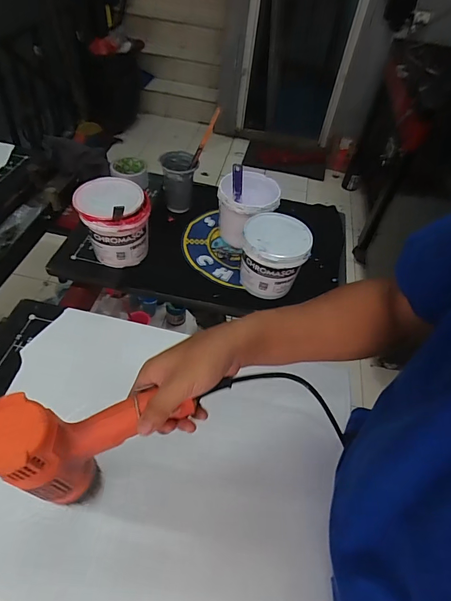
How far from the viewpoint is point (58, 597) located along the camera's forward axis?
0.411m

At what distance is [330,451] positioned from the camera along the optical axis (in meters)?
0.555

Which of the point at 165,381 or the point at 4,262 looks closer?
the point at 165,381

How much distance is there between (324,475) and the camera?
21.13 inches

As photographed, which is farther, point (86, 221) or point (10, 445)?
point (86, 221)

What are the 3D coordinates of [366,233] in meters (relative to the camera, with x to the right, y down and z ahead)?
(0.849, -0.403, 2.255)

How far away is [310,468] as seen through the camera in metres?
0.543

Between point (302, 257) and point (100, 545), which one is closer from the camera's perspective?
point (100, 545)

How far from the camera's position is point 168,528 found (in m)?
0.480

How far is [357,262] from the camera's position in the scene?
2339 millimetres

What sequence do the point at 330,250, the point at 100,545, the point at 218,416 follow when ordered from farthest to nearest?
the point at 330,250 > the point at 218,416 > the point at 100,545

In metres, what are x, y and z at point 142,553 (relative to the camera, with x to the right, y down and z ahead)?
(-0.101, 0.309, 0.458)

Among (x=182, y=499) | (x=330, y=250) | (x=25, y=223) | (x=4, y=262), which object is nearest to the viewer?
(x=182, y=499)

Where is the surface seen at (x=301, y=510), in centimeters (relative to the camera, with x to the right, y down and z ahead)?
(10.4, 28.6, 51.0)

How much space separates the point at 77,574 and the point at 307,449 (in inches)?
12.99

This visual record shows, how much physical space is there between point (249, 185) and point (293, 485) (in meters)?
0.593

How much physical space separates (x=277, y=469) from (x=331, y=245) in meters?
0.683

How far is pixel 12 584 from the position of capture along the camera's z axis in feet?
1.347

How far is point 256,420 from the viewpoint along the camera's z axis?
57.5cm

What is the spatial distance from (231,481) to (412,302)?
1.115ft

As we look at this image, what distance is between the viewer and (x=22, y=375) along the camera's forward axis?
59.0cm

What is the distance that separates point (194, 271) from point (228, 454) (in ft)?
1.224

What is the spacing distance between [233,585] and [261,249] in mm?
484
